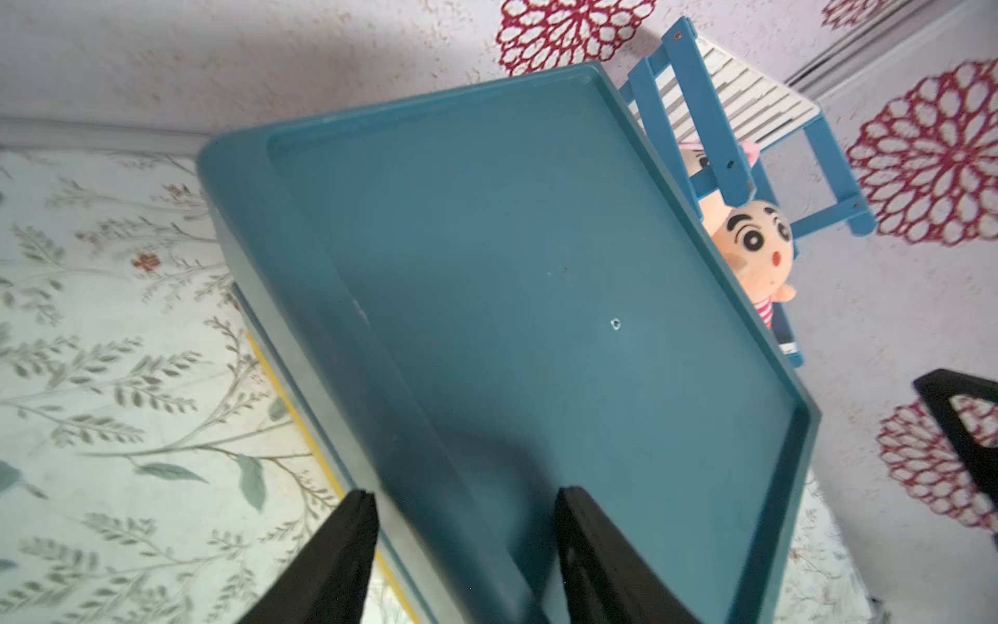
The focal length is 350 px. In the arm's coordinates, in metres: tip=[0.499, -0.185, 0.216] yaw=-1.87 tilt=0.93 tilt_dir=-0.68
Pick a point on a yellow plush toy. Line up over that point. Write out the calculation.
Yellow plush toy: pixel (753, 239)
Where the gripper would land: (475, 506)
Offset right in the picture ≈ 0.376 m
Offset up in the picture ≈ 0.219 m
Picture right, in the arm's axes = (cos(yaw), sin(yaw)) = (cos(-1.87), sin(-1.87)) = (-0.295, -0.956)
Picture up, in the arm's axes = (-sin(yaw), cos(yaw)) = (0.956, -0.295)
Move = offset right · picture right + offset up · picture up = 0.376 · (-0.295, -0.956) + 0.219 · (0.956, -0.295) = (0.098, -0.424) m
Goal = tip + move = (0.499, -0.185) + (0.098, -0.424) = (0.597, -0.609) m
Length of the move = √(0.098² + (-0.424)²) = 0.435 m
Lined up before moving (within 0.02 m)? 0.435 ≥ 0.02, so no
